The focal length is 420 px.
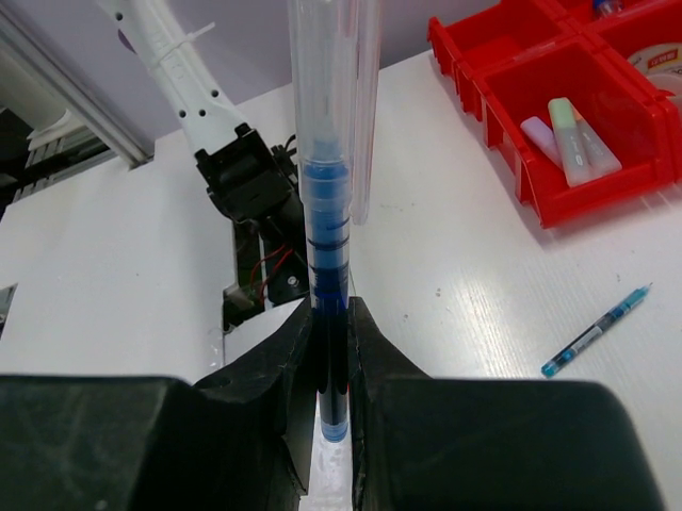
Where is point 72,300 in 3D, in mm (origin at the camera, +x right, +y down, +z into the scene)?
(-390, 68, 583)

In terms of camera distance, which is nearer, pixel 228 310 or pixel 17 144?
pixel 228 310

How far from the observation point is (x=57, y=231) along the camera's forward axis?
26.78 inches

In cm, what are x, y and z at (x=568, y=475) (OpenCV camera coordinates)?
(1.5, 1.6, 2.9)

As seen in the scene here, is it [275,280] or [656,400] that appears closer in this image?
[656,400]

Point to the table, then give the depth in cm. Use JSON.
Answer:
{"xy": [458, 267], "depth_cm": 42.6}

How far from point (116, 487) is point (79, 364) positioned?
59.8 cm

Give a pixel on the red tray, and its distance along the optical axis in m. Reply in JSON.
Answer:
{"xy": [554, 208], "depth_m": 0.385}

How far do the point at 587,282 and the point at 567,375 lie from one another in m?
0.089

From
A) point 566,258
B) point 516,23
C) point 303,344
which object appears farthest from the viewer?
point 516,23

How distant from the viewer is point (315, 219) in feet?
0.313

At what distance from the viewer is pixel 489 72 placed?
17.52 inches

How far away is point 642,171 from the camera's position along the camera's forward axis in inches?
14.66

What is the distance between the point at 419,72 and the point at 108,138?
0.502 m

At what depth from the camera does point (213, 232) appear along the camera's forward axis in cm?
56.3

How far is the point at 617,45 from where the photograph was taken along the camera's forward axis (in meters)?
0.436

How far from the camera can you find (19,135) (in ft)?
3.271

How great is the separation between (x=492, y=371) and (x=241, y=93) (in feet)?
1.852

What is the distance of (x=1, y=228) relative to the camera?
2.427 feet
